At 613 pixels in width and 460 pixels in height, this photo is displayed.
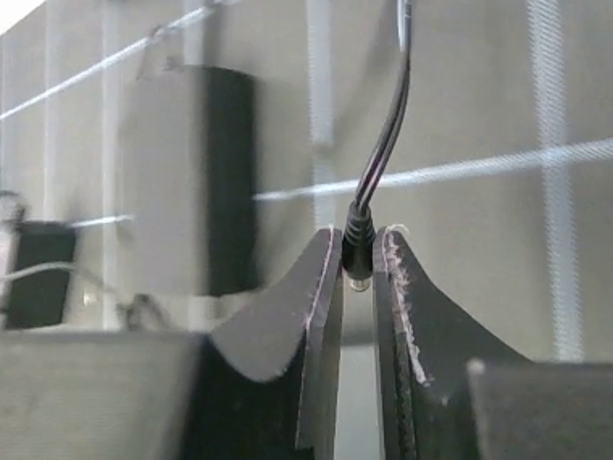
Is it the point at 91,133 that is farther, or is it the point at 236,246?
the point at 91,133

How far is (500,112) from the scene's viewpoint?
20.3cm

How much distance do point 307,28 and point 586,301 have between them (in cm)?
16.5

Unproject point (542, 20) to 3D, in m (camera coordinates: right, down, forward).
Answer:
(0.075, -0.067, 0.190)

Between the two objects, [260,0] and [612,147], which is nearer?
[612,147]

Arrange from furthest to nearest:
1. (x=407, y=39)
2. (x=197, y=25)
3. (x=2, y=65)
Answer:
1. (x=2, y=65)
2. (x=197, y=25)
3. (x=407, y=39)

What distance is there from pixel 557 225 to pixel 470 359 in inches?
4.99

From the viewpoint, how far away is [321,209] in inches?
10.63

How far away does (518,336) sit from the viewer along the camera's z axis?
0.201 metres

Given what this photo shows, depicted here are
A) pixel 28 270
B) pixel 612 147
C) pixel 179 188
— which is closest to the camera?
pixel 612 147

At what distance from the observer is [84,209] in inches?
17.78

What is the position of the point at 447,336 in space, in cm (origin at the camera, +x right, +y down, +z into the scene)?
(1.9, 1.4, 8.6)

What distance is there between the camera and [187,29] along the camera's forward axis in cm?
34.9

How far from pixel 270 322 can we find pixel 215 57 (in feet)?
0.859

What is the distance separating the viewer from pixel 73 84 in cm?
46.8

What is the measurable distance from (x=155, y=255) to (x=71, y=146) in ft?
0.692

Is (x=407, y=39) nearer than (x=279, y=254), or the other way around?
(x=407, y=39)

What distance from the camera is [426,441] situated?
5.1cm

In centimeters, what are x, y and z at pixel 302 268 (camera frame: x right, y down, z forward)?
(-0.1, 0.7, 11.9)

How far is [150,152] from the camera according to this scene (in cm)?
29.9

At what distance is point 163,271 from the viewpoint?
293 millimetres

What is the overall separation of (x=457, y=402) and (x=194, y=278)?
0.242 m

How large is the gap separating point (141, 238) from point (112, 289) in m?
0.125
